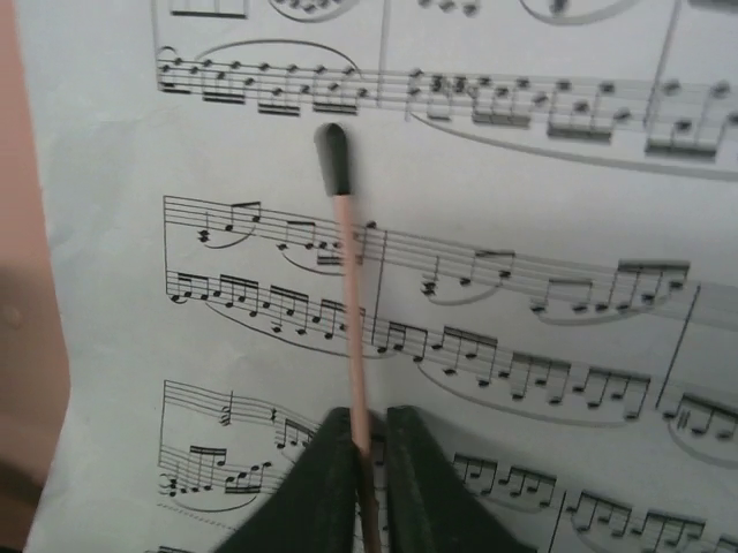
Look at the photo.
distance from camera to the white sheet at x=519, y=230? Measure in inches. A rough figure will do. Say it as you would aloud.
three inches
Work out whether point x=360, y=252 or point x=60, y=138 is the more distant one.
point x=60, y=138
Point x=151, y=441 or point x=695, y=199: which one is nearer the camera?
point x=695, y=199
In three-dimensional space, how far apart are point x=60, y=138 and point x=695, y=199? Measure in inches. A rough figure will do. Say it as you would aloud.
five inches
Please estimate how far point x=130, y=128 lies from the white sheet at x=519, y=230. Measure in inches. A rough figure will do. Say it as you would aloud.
three inches
